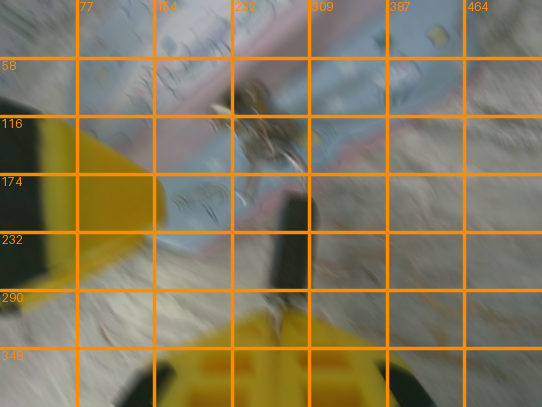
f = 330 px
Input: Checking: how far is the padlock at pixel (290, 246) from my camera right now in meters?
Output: 0.090
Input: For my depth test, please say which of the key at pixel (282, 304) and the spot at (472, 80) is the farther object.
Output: spot at (472, 80)
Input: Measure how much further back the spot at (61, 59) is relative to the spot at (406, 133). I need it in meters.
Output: 0.347
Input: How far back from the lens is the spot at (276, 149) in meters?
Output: 0.113
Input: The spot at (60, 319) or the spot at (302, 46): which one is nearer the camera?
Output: spot at (302, 46)
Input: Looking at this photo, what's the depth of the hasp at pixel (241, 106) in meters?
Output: 0.105
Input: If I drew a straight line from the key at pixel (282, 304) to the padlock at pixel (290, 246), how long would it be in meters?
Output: 0.017
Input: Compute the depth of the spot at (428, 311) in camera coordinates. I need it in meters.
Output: 0.114
